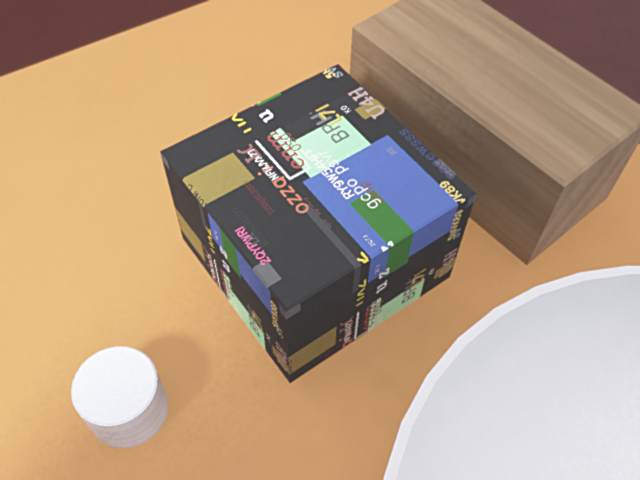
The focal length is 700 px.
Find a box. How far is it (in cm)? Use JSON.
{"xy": [317, 215], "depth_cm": 22.5}
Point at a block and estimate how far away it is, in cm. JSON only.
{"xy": [499, 114], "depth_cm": 25.5}
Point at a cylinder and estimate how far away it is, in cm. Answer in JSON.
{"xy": [120, 396], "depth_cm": 22.4}
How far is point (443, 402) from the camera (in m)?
0.208
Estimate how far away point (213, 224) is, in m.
0.228
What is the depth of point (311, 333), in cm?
23.0
